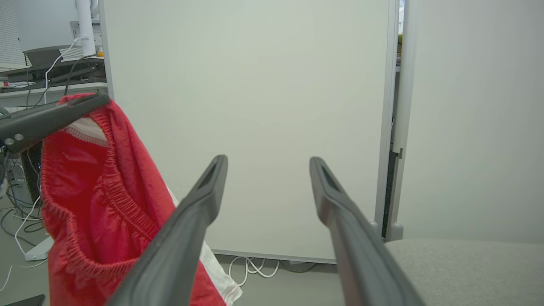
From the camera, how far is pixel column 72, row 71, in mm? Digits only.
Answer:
875
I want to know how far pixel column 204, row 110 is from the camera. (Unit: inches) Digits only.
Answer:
28.9
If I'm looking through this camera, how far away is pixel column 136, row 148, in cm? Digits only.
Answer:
18.0
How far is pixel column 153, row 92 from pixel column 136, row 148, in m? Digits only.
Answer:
0.685
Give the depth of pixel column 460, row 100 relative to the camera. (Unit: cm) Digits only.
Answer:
59.1
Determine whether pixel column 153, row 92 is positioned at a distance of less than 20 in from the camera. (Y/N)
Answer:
N
